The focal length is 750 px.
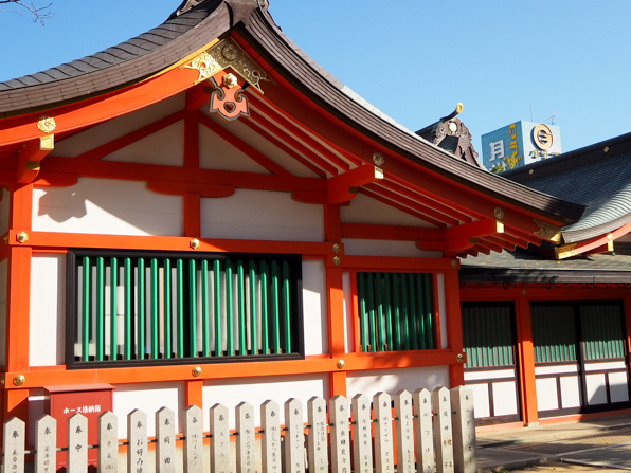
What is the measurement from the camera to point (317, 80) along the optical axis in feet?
26.8

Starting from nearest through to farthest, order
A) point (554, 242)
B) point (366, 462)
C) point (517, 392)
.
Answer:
point (366, 462) → point (554, 242) → point (517, 392)

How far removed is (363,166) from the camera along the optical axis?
28.6 ft

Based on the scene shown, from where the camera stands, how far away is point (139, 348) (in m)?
8.21

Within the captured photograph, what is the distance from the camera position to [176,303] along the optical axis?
8536 mm

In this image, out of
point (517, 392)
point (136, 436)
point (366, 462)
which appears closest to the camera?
point (136, 436)

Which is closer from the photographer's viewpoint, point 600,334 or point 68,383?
point 68,383

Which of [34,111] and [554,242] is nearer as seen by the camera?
[34,111]

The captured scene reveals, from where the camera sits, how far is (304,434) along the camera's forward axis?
8225mm

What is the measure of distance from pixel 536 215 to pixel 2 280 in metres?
6.40

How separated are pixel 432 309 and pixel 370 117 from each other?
3.10m

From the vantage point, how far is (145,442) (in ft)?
22.9

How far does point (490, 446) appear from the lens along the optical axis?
460 inches

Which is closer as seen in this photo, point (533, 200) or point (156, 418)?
point (156, 418)

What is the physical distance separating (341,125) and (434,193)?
4.86 ft

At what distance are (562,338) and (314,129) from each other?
27.8 ft

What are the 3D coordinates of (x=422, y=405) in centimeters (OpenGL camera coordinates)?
(124, -194, -861)

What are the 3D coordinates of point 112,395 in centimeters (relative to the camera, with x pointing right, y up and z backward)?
(-206, -161, -773)

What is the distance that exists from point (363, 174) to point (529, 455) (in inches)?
191

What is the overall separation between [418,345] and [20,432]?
17.2 ft

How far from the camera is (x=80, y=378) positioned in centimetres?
778

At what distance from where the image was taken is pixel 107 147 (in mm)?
8356

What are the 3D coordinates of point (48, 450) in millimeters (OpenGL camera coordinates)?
(-2326, -1860, -6666)
